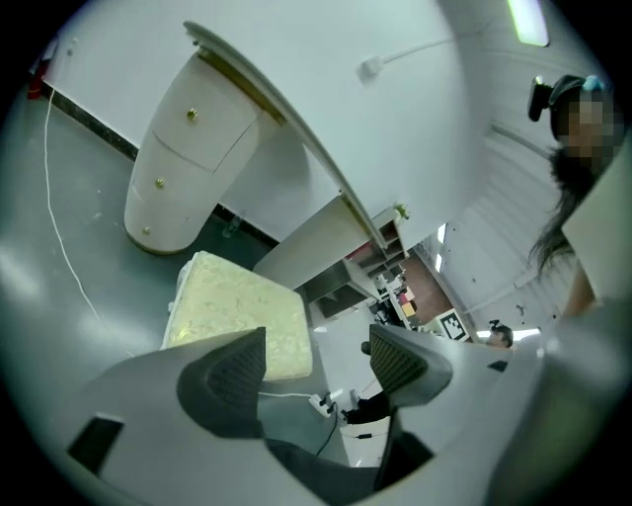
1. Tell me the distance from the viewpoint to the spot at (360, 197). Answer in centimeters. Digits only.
109.2
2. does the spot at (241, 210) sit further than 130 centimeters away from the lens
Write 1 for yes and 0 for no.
0
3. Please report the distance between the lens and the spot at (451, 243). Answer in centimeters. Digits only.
293.5
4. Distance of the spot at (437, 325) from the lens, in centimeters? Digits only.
20.7
